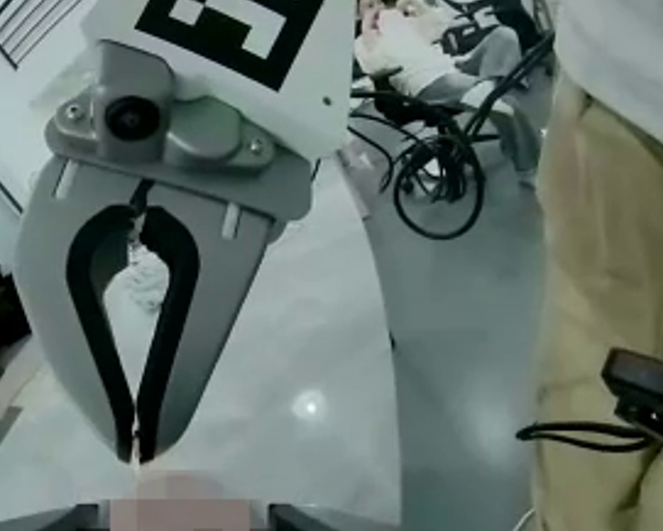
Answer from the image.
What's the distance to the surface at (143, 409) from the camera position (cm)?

10.4 cm

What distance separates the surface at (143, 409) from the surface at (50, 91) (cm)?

608.6 cm

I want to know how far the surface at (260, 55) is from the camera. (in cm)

10.9 cm

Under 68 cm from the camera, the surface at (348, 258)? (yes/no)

yes

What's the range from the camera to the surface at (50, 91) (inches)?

161.2 in

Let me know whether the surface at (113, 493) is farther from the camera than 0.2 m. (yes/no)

yes

